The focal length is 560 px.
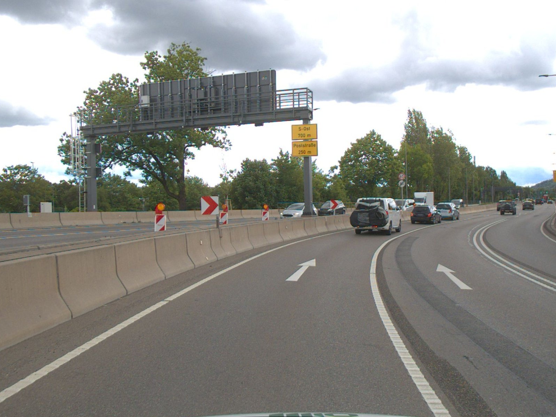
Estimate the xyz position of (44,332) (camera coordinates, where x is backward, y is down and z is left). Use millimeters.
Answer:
(-6515, 1368, 2696)

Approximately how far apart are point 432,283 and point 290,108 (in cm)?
1957

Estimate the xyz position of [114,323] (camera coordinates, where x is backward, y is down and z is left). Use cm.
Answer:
(-722, 140, 209)

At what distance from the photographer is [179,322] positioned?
24.2 ft

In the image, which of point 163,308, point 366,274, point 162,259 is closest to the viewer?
point 163,308

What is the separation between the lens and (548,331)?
7.41m

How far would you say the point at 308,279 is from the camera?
39.4 feet

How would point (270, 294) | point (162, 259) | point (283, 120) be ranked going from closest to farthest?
point (270, 294)
point (162, 259)
point (283, 120)

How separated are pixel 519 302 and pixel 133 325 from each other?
6480 mm

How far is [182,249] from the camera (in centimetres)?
1291

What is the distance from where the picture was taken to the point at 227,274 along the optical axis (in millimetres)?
12422

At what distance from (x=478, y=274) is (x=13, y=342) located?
10.9 meters

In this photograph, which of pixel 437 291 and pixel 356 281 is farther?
pixel 356 281

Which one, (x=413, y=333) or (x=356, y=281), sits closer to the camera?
(x=413, y=333)

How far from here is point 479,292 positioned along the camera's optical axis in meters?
10.6

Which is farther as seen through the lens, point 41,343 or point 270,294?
point 270,294

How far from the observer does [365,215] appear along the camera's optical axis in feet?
90.4

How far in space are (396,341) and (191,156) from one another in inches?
1972

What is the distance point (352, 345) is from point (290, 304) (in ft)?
8.20

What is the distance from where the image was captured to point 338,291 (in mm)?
10351

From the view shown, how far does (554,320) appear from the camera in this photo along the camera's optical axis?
8.15m

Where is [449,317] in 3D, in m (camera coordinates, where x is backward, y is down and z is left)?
(-8.10, 1.51, -2.47)

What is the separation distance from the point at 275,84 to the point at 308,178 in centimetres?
3748
